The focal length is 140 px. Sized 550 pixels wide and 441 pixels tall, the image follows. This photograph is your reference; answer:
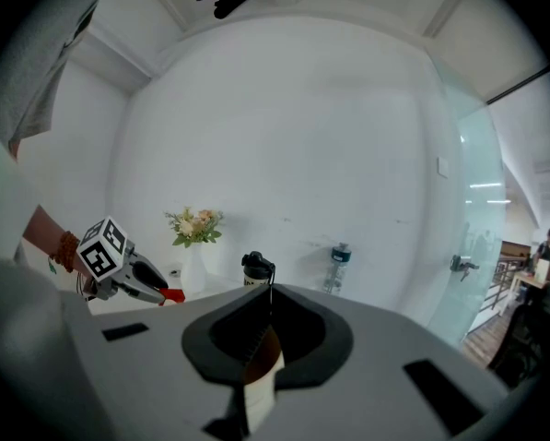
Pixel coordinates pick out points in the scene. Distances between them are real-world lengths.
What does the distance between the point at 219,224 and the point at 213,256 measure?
15.8 centimetres

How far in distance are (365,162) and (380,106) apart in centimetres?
31.8

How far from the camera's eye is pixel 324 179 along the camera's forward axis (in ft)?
1.658

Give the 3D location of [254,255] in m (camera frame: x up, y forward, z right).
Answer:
(-0.101, 0.397, -0.059)

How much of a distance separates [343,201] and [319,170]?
0.152 meters

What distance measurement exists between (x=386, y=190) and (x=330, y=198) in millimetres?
246

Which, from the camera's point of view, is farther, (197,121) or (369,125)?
(197,121)

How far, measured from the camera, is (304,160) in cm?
51.0

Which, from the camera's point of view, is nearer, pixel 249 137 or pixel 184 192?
pixel 249 137

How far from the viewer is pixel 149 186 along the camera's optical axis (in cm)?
64.2

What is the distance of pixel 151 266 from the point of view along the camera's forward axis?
0.843 ft

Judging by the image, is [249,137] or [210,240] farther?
[249,137]

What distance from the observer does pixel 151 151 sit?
2.064 feet

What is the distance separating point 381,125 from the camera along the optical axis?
44.5cm

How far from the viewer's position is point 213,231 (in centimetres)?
47.4

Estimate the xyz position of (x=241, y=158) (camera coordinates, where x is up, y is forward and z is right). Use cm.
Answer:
(26.3, 54.6, -14.0)

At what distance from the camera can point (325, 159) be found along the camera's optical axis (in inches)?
19.61

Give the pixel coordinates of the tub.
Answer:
(262, 363)
